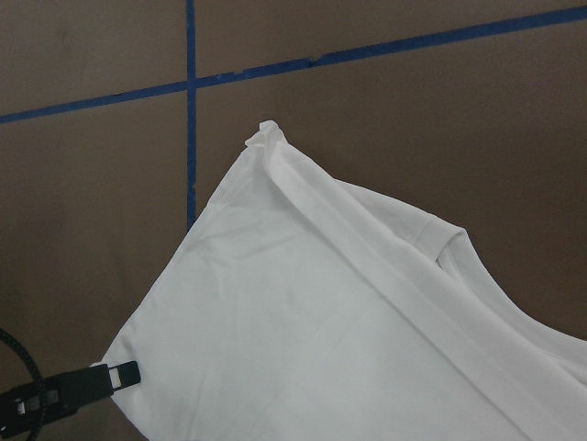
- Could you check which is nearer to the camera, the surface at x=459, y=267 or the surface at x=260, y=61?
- the surface at x=459, y=267
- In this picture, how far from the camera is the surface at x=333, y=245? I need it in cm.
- 35.1 centimetres
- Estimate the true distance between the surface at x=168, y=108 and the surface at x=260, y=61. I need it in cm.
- 10.7 centimetres
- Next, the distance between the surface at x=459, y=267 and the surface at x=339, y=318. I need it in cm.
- 10.1 centimetres
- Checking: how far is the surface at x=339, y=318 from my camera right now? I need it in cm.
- 34.7 centimetres
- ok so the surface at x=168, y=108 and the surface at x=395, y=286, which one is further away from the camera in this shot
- the surface at x=168, y=108
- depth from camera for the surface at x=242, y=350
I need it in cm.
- 37.5 centimetres
